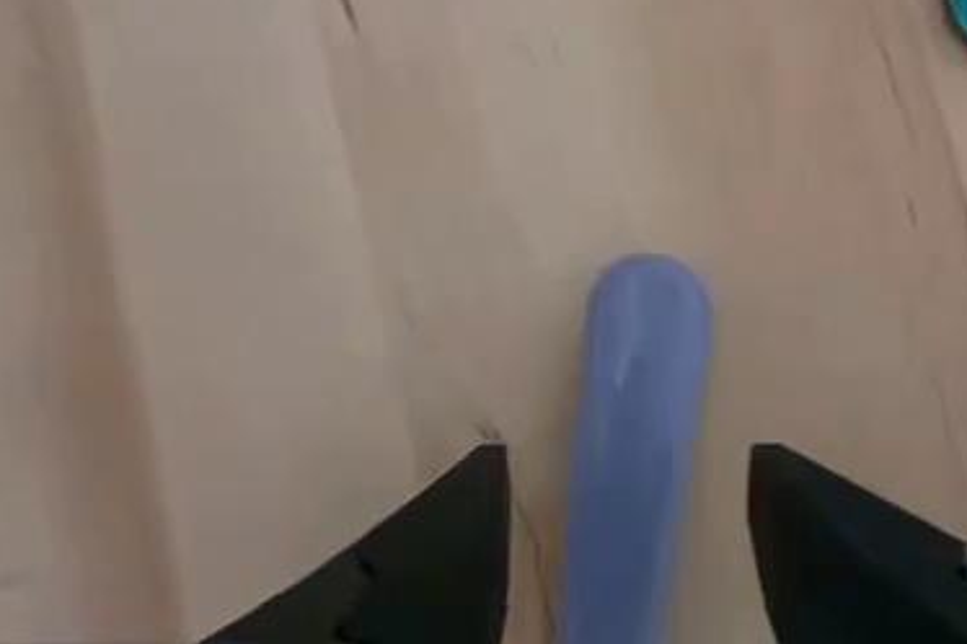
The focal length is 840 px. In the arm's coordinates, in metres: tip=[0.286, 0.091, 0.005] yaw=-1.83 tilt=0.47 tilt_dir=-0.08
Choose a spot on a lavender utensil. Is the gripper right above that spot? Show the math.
Lavender utensil: pixel (642, 420)
Where the gripper would land: (643, 465)
Offset right in the picture: about -0.001 m
Offset up in the picture: about 0.007 m
Picture right, in the arm's axes = (cos(yaw), sin(yaw)) = (cos(-1.83), sin(-1.83)) = (-0.256, -0.967)
Picture up, in the arm's axes = (-sin(yaw), cos(yaw)) = (0.967, -0.256)
Move = offset right * picture right + offset up * picture up = -0.001 * (-0.256, -0.967) + 0.007 * (0.967, -0.256) = (0.007, -0.001) m
Target = tip + move = (0.286, 0.091) + (0.007, -0.001) = (0.293, 0.090) m
Length of the move = sqrt(0.007^2 + (-0.001)^2) = 0.007 m
Lined up (within 0.02 m)? 0.007 < 0.02, so yes
